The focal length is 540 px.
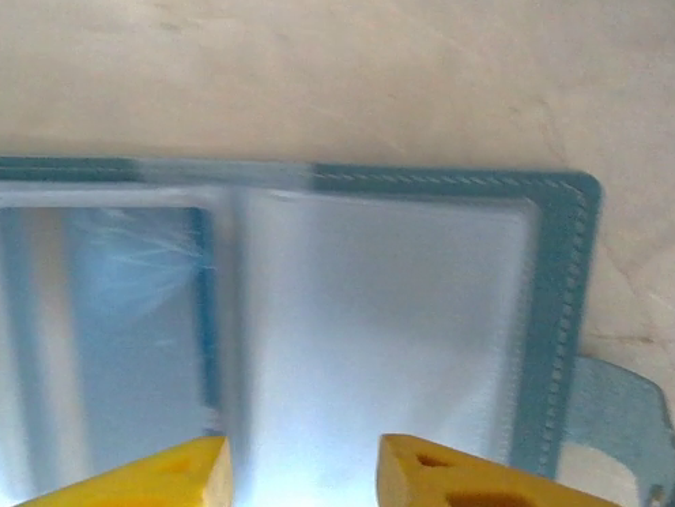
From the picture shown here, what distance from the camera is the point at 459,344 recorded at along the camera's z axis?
0.127m

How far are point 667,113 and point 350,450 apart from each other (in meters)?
0.100

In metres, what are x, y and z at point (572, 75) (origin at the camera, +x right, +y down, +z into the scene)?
(0.047, -0.036, 0.113)

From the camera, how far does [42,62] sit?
122 millimetres

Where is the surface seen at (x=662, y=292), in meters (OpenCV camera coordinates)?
(0.070, 0.008, 0.121)

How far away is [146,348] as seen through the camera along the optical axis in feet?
0.413

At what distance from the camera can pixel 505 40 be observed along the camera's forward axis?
0.112 meters

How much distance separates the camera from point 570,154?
0.382 feet

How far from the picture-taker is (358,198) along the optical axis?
4.76 inches

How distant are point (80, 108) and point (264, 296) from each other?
6.3 centimetres

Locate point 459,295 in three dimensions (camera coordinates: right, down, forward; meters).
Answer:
(0.028, 0.010, 0.125)

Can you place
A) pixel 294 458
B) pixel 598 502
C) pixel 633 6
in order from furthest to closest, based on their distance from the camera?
pixel 294 458 → pixel 633 6 → pixel 598 502

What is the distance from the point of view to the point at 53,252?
0.406 feet

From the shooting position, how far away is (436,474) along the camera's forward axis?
75 mm

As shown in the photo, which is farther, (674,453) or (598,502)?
(674,453)

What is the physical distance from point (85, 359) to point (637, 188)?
13.2 cm

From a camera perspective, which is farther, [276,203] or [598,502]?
[276,203]

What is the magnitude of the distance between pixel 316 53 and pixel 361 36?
0.40 inches

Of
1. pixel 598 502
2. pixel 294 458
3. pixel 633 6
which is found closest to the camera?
pixel 598 502

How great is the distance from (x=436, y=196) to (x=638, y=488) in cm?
8.5

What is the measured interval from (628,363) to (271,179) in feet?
0.299

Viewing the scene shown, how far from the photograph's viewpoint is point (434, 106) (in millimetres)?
117
